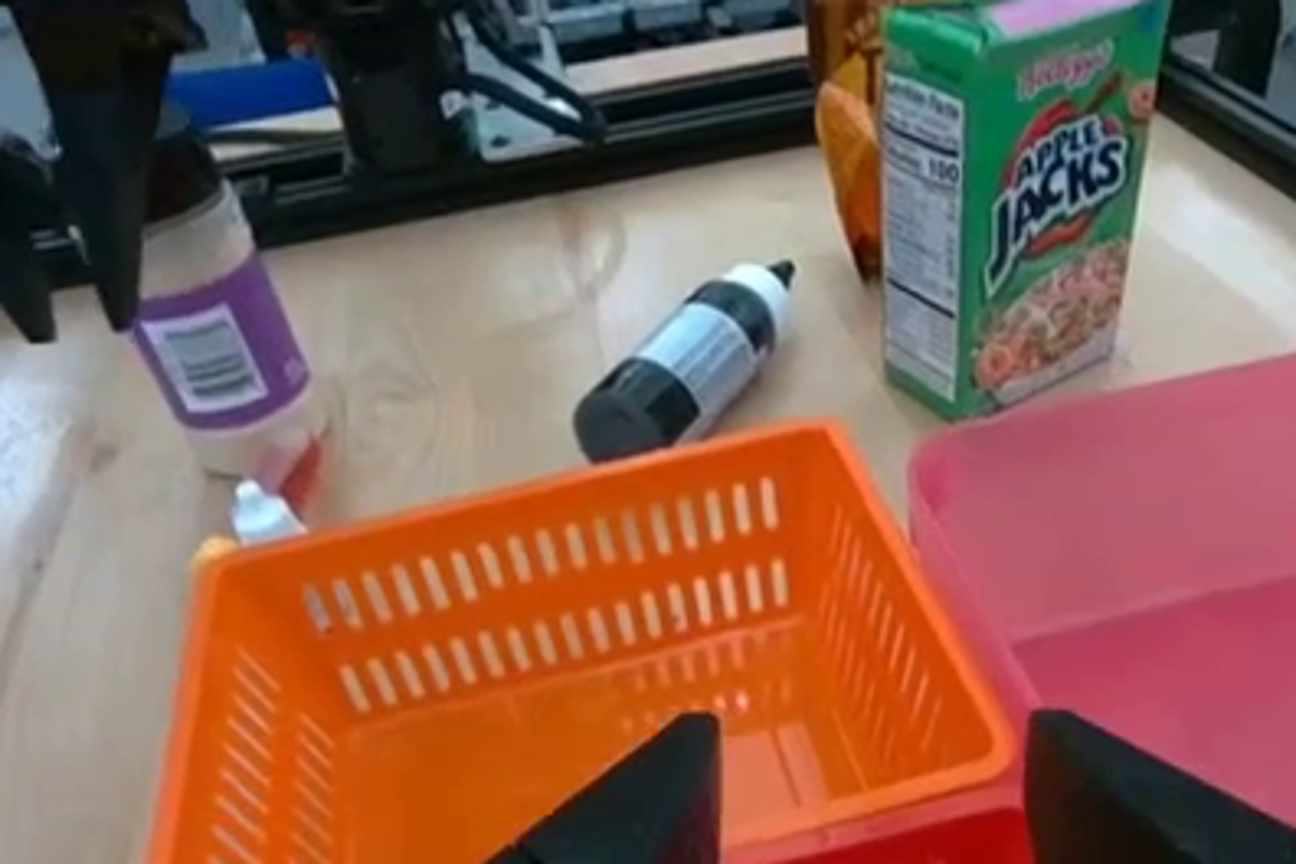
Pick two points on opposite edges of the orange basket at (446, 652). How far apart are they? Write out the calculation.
Real span ~ 14.9 cm
Edge pixels: (163, 787), (925, 585)
Apparent span = sqrt((925 - 163)**2 + (787 - 585)**2) = 788 px
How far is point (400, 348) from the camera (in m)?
0.42
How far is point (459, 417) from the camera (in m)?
0.38
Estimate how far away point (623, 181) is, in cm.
51.6
